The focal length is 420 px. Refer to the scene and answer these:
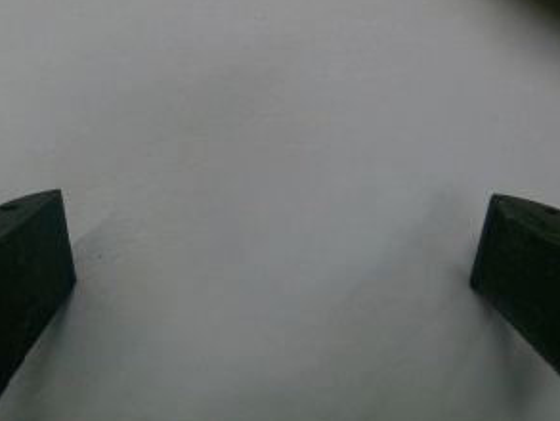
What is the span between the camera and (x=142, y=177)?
0.106m

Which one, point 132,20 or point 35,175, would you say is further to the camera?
point 132,20

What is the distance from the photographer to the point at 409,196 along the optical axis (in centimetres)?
11.1

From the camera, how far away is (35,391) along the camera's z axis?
8.3 cm

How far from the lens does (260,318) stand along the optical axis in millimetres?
94

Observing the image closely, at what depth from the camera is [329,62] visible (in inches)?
5.05

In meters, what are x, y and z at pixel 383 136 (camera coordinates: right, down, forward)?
(0.028, -0.020, 0.118)

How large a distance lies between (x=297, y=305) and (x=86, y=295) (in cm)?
4.9

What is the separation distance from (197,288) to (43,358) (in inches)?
1.44

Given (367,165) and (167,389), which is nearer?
(167,389)

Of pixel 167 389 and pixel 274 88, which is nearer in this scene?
pixel 167 389

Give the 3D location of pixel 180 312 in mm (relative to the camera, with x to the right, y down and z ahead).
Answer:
(-23, 23, 92)

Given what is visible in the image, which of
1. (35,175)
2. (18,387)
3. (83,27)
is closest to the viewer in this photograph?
(18,387)

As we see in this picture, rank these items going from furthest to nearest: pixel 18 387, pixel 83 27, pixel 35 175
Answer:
pixel 83 27 > pixel 35 175 > pixel 18 387

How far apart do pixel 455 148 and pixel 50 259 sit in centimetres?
10.5

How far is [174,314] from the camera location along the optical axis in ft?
0.302

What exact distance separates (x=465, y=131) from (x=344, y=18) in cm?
5.3

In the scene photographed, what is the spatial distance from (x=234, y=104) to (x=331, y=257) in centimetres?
5.2

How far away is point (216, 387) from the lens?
0.284ft

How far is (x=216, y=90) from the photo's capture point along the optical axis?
12.0cm

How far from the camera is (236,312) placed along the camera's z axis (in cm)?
9.4

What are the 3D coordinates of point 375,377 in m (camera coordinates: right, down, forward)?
(0.021, 0.036, 0.091)

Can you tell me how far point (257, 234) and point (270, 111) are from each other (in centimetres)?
3.8
